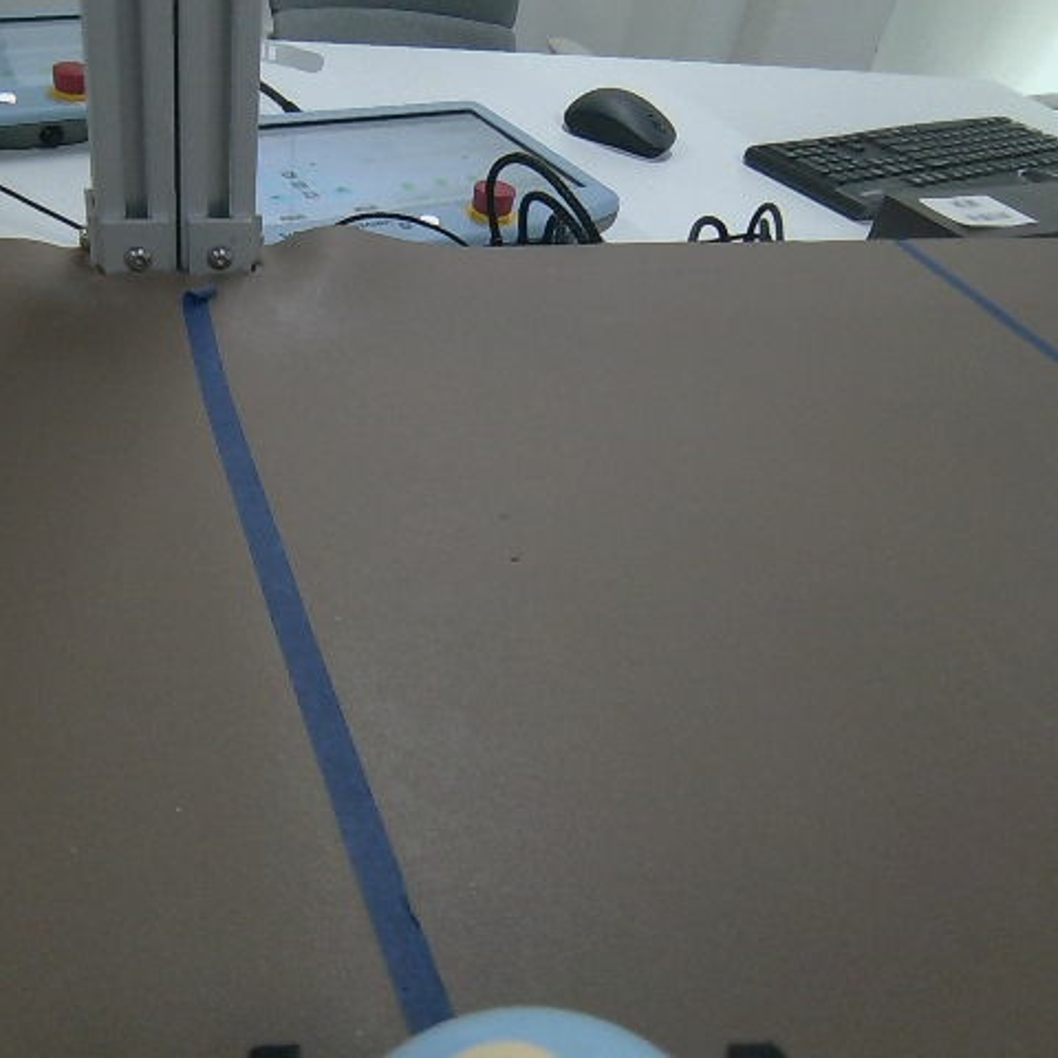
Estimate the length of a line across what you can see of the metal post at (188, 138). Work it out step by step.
Physical size ~ 6.2 cm
Opposite edges: (89, 138), (258, 138)
Apparent size = 258 - 89 = 169 px
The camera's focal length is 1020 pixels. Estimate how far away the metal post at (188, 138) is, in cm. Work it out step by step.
Distance = focal length * physical size / apparent size = 1020 * 6.2 / 169 = 37.4 cm
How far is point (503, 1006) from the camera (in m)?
0.205
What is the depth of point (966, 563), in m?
0.343
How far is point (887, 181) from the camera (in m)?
0.870
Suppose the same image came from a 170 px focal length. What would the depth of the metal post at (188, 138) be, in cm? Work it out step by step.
Distance = focal length * physical size / apparent size = 170 * 6.2 / 169 = 6.2 cm
